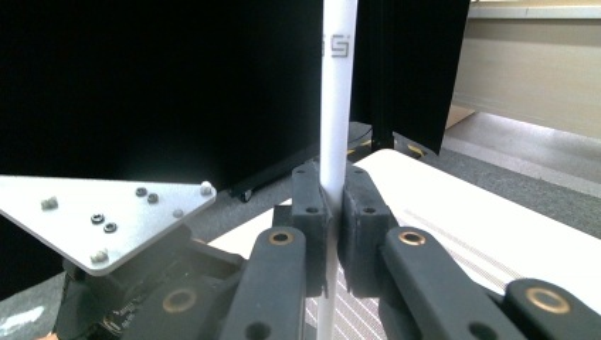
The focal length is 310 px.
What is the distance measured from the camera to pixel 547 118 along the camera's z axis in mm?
1310

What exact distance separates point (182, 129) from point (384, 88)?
95.7cm

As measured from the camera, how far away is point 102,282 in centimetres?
14.2

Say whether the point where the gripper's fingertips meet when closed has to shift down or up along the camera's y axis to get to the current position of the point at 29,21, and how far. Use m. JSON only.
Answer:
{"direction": "up", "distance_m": 0.404}

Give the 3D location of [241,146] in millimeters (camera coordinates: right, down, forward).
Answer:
(-262, -101, 1393)

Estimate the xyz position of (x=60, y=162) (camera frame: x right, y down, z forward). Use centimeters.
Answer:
(-78.4, -2.2, 100.0)

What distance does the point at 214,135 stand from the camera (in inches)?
50.68

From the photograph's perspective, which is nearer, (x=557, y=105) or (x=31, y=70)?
(x=31, y=70)

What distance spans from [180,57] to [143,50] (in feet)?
0.392

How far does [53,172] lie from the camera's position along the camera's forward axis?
3.291ft

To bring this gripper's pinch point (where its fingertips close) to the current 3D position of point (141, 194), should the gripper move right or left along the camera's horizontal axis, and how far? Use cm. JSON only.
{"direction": "left", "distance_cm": 8.5}

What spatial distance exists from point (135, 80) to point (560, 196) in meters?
1.736

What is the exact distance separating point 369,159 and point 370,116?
1152 mm

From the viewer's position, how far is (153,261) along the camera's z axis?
6.34 inches

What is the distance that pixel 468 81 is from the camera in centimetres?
152.1

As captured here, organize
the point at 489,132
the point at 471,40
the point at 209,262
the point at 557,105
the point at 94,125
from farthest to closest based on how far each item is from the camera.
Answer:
1. the point at 489,132
2. the point at 471,40
3. the point at 557,105
4. the point at 94,125
5. the point at 209,262

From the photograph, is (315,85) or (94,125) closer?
(94,125)

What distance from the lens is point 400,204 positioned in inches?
18.55

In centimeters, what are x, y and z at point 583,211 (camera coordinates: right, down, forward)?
(112.7, 17.1, 121.4)

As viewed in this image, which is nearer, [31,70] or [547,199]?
[31,70]

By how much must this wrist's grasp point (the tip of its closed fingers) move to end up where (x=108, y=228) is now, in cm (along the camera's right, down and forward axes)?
(-9.1, 1.9, 1.9)

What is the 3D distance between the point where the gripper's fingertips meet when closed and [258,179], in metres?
1.418

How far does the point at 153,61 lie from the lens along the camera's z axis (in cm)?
103.3

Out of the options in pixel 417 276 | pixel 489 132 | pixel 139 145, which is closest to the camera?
pixel 417 276

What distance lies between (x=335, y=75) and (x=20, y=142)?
1.198m

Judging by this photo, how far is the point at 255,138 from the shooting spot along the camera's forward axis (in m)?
1.420

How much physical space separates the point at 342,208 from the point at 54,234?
0.117 metres
